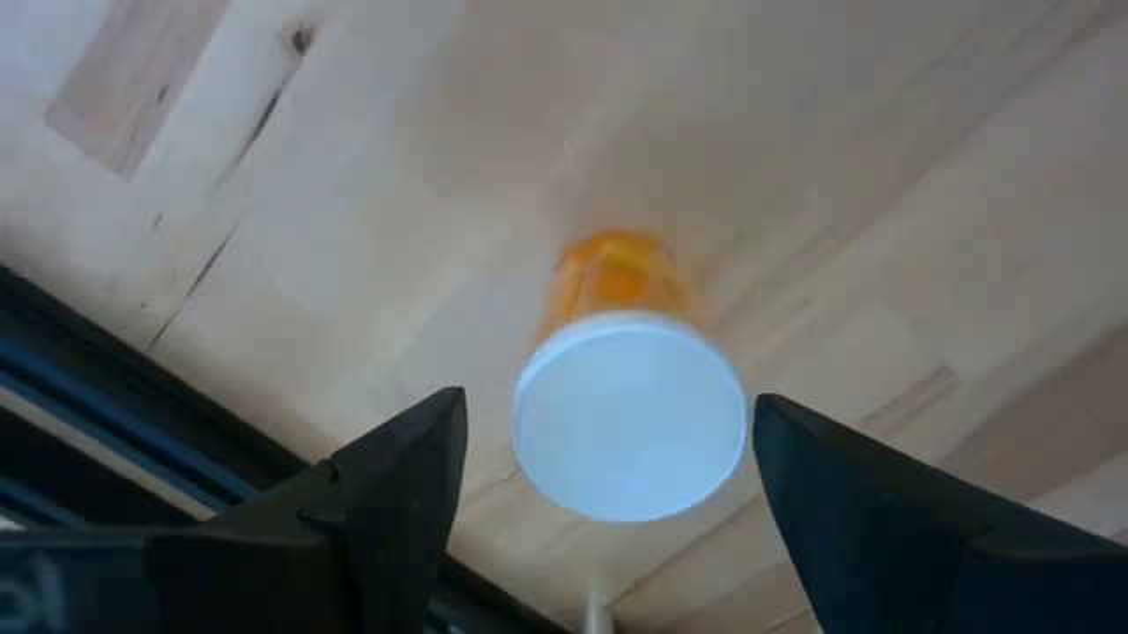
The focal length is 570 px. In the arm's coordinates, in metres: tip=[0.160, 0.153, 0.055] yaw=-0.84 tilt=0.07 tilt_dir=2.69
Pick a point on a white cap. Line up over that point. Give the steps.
White cap: at (628, 414)
Going straight down, the gripper lands at: (620, 421)
Error right in the image ~ 0.001 m
Error up in the image ~ 0.004 m
Image right, in the arm's axes = (cos(yaw), sin(yaw)) = (cos(-0.84), sin(-0.84)) = (0.667, -0.745)
Image up, in the arm's axes = (-sin(yaw), cos(yaw)) = (0.745, 0.667)
Move = error right * image right + error up * image up = 0.001 * (0.667, -0.745) + 0.004 * (0.745, 0.667) = (0.004, 0.002) m
Goal = tip + move = (0.160, 0.153) + (0.004, 0.002) = (0.164, 0.155) m
Length of the move = sqrt(0.004**2 + 0.002**2) = 0.004 m
Already lined up (within 0.02 m)? 0.004 < 0.02, so yes
